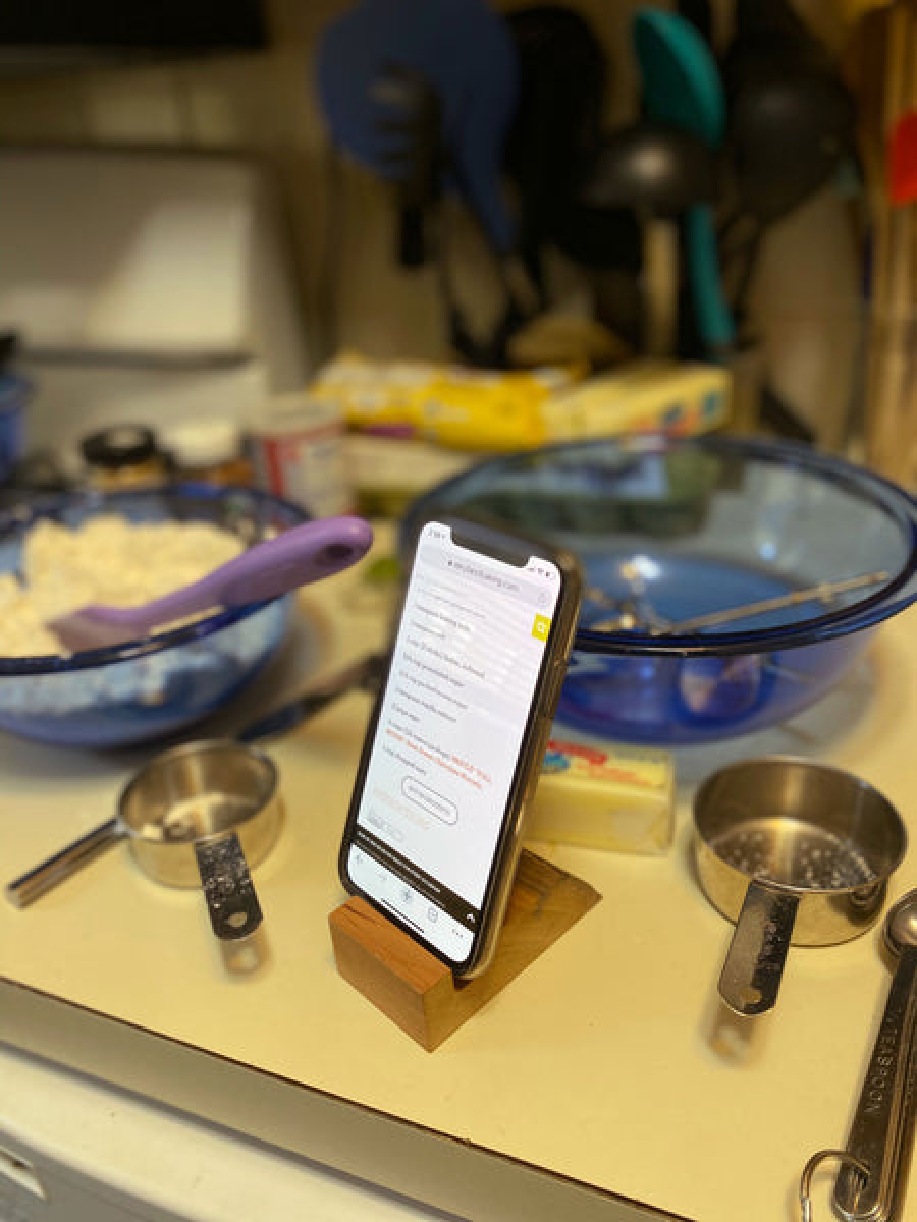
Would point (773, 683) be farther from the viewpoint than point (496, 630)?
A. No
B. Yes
B
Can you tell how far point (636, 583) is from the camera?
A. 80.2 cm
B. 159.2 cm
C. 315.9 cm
A
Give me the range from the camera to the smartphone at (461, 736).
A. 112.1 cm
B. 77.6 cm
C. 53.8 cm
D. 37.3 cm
C
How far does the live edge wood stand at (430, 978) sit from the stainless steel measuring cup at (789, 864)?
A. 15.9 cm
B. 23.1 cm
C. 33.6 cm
A
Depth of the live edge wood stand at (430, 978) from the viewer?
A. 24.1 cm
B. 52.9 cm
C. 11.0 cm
B
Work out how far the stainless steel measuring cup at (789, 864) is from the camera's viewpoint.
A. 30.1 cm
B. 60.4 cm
B
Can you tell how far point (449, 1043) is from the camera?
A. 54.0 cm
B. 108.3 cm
A
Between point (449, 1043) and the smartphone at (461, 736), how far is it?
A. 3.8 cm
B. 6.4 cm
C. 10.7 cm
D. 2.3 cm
C
